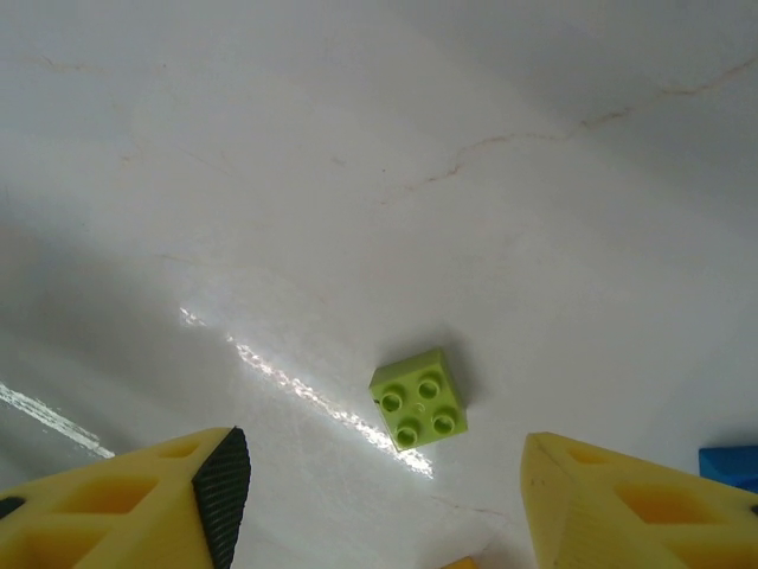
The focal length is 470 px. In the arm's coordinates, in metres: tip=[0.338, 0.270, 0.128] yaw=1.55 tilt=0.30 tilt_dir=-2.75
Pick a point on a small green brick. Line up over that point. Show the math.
Small green brick: pixel (417, 397)
Going straight down, the gripper lands at: (413, 314)
Gap right in the picture ≈ 0.003 m
Gap up in the picture ≈ -0.031 m
Picture right, in the arm's axes = (cos(yaw), sin(yaw)) = (cos(1.55), sin(1.55)) = (0.021, 1.000)
Picture up, in the arm's axes = (-sin(yaw), cos(yaw)) = (-1.000, 0.021)
Move = gap right * picture right + gap up * picture up = 0.003 * (0.021, 1.000) + (-0.031) * (-1.000, 0.021) = (0.031, 0.002) m
Goal = tip + move = (0.338, 0.270) + (0.031, 0.002) = (0.369, 0.272) m
Distance to move = sqrt(0.031^2 + 0.002^2) = 0.031 m
Lined up before the move (within 0.02 m)? 0.031 >= 0.02, so no
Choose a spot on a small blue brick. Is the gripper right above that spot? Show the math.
Small blue brick: pixel (727, 465)
Going straight down, the gripper lands at: (413, 314)
Gap right in the picture ≈ 0.127 m
Gap up in the picture ≈ -0.055 m
Picture right, in the arm's axes = (cos(yaw), sin(yaw)) = (cos(1.55), sin(1.55)) = (0.021, 1.000)
Picture up, in the arm's axes = (-sin(yaw), cos(yaw)) = (-1.000, 0.021)
Move = gap right * picture right + gap up * picture up = 0.127 * (0.021, 1.000) + (-0.055) * (-1.000, 0.021) = (0.058, 0.126) m
Goal = tip + move = (0.338, 0.270) + (0.058, 0.126) = (0.396, 0.396) m
Distance to move = sqrt(0.058^2 + 0.126^2) = 0.139 m
Lined up (within 0.02 m)? 0.139 >= 0.02, so no
